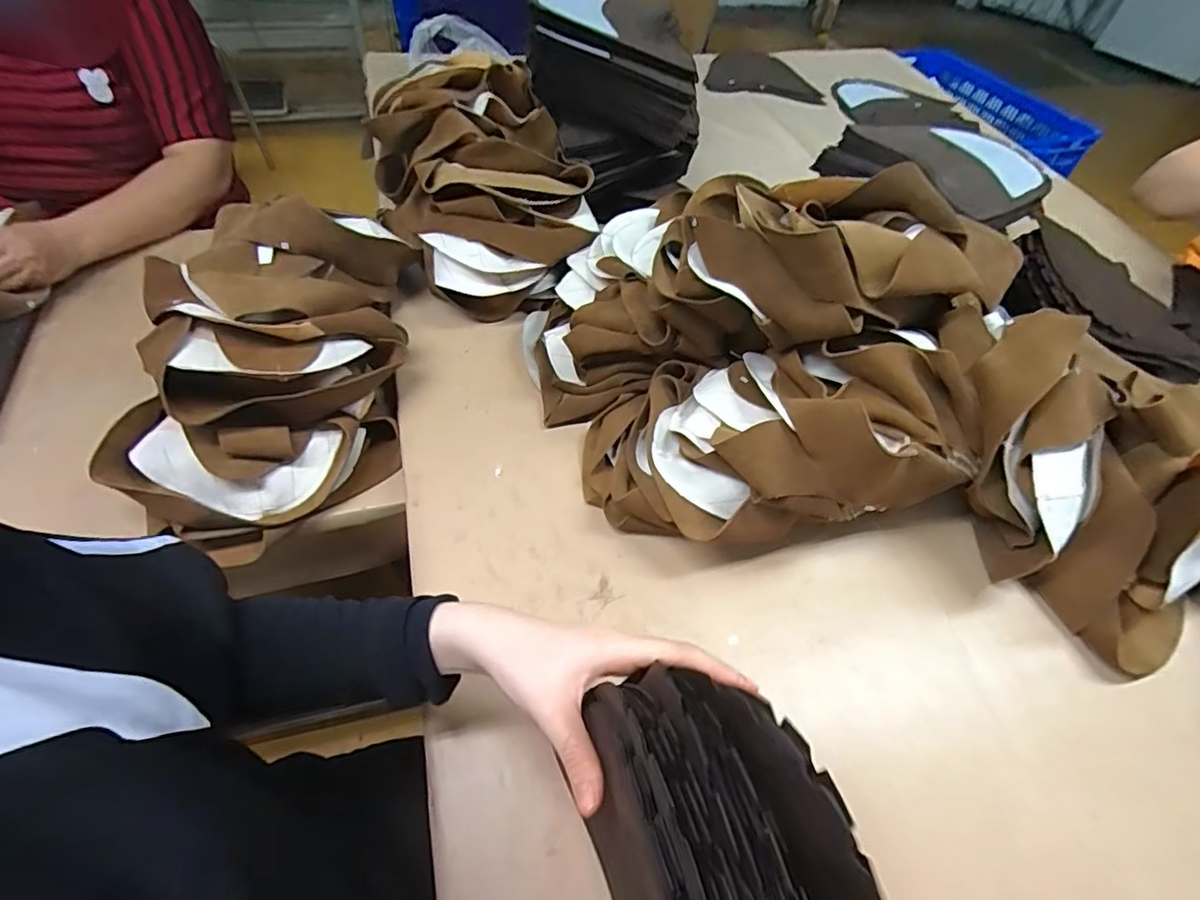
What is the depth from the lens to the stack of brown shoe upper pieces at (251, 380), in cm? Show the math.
Edges: (246, 204), (246, 564)
Actual span parallel to the image plane ≈ 36.3 cm
Apparent span = 564 − 204 = 360 px
Focal length ≈ 580 px
Depth = focal length × actual span ÷ apparent span = 580 × 36.3 ÷ 360 = 58.5 cm
